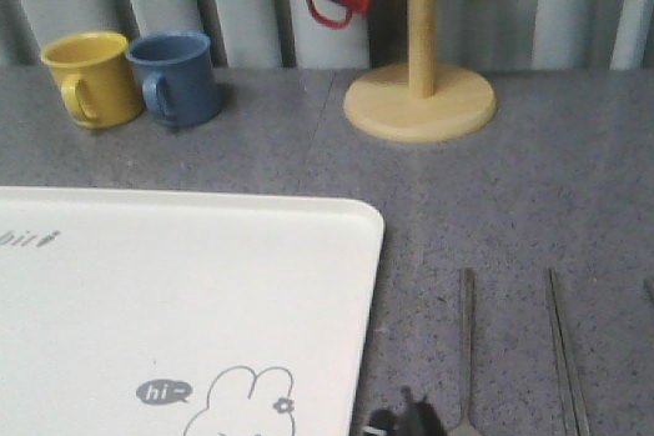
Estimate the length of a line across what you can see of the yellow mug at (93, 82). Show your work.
Actual size ≈ 8.9 cm
Edges: (79, 32), (106, 126)
Apparent size = √((106 - 79)² + (126 - 32)²) = 98 px
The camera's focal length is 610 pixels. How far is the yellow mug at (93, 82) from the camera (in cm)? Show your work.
Distance from the camera = focal length × actual size / apparent size = 610 × 8.9 / 98 = 55.4 cm
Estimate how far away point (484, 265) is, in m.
0.422
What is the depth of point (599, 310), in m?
0.390
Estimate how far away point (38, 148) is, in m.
0.549
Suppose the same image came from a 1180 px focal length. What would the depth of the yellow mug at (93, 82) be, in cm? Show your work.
Distance from the camera = focal length × actual size / apparent size = 1180 × 8.9 / 98 = 107.2 cm
